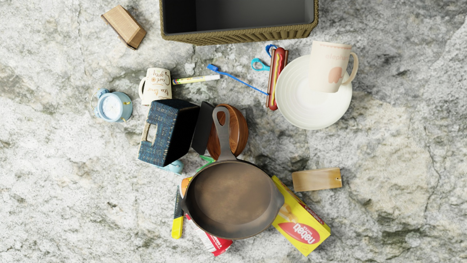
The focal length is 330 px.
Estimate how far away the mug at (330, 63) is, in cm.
73.1
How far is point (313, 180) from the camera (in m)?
0.818
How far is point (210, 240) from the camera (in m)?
0.864
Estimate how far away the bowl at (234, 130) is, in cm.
85.3
